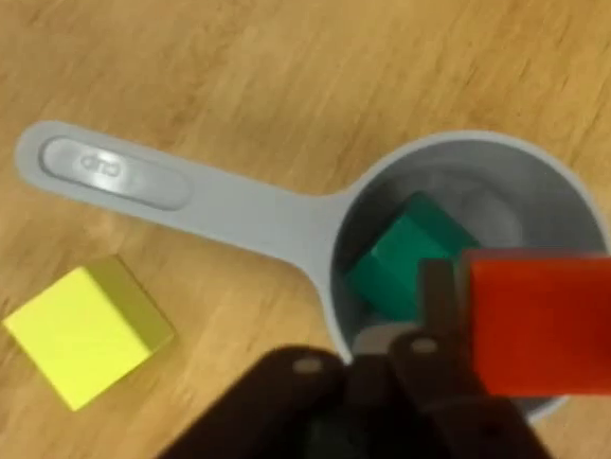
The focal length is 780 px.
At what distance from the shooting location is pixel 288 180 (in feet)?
0.894

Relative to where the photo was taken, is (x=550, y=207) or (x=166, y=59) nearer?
(x=550, y=207)

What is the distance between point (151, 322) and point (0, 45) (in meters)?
0.105

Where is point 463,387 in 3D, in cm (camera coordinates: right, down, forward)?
(2.3, 2.3, 10.9)

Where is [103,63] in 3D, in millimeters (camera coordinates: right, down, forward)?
(-67, -56, 271)

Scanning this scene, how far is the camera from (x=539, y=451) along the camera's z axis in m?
0.091

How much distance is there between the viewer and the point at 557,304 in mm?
152

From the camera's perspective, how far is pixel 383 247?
0.767ft

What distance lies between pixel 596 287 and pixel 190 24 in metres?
0.175

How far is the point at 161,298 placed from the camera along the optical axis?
0.886 ft

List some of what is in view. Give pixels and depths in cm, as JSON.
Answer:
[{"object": "handle", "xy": [223, 204], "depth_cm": 21.3}]

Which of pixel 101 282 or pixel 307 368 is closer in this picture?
pixel 307 368

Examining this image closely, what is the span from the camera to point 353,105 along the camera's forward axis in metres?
0.274

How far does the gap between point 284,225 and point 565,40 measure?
0.138 meters

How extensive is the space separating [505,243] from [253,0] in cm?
12.3

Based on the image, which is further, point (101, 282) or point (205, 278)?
point (205, 278)

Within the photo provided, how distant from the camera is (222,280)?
271 millimetres

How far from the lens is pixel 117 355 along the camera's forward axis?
24.1 cm
